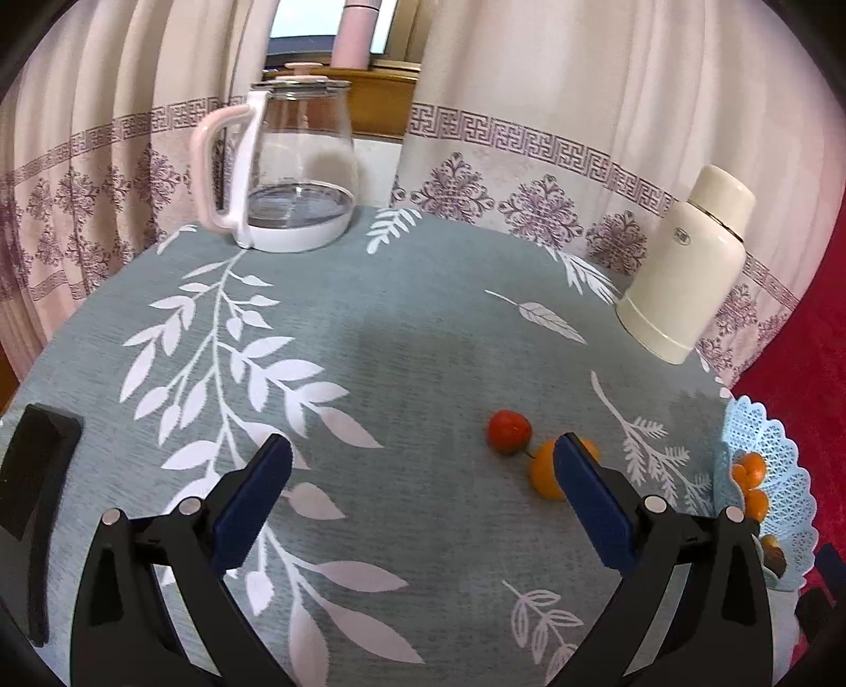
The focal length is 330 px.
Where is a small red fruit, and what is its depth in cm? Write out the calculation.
Position in the image: (509, 430)
Opposite edges: (502, 453), (515, 412)
Size in pixels = sqrt((515 - 502)**2 + (453 - 412)**2) = 43 px
Physical size ~ 2.6 cm
Distance from the camera = focal length * physical size / size in pixels = 330 * 2.6 / 43 = 20.0 cm
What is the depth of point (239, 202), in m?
0.274
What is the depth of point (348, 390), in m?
0.202
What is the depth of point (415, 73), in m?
0.428
